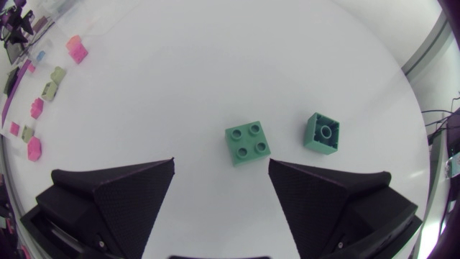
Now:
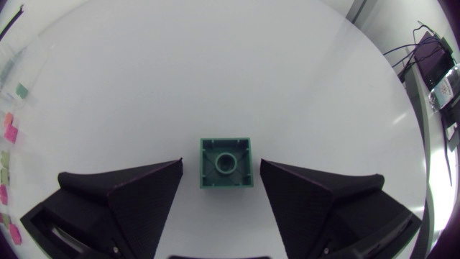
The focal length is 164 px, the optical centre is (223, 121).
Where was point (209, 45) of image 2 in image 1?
[313, 56]
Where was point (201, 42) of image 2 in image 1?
[308, 51]
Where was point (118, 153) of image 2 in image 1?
[242, 103]
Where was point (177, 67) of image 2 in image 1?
[292, 61]
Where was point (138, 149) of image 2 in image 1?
[261, 106]
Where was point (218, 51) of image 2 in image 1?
[319, 63]
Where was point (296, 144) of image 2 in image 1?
[354, 141]
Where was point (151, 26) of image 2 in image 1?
[267, 20]
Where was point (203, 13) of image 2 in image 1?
[307, 27]
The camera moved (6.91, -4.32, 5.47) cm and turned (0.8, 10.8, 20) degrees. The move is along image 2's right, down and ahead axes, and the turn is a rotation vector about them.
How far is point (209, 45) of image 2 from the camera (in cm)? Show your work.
Match in image 1: (313, 56)
Lens distortion: too large to triangulate
Depth by eye ≈ 16.8 cm
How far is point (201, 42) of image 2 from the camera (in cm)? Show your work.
Match in image 1: (308, 51)
Lens distortion: too large to triangulate
Depth by eye ≈ 17.0 cm
